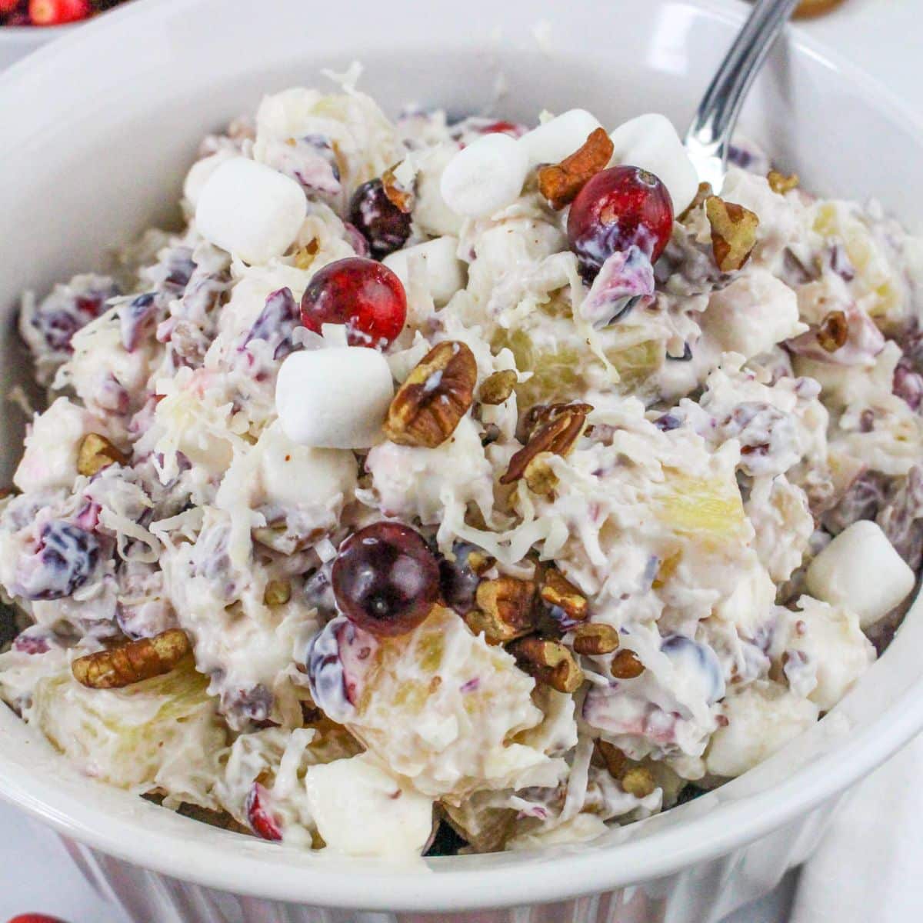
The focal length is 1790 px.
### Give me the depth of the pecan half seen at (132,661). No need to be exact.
It's 24 cm away.

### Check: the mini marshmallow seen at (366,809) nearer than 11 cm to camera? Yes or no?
no

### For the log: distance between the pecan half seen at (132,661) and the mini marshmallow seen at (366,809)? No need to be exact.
My estimate is 4 cm.

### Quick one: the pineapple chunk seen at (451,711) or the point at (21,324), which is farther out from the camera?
Probably the point at (21,324).

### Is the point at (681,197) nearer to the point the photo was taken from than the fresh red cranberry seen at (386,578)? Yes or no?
no

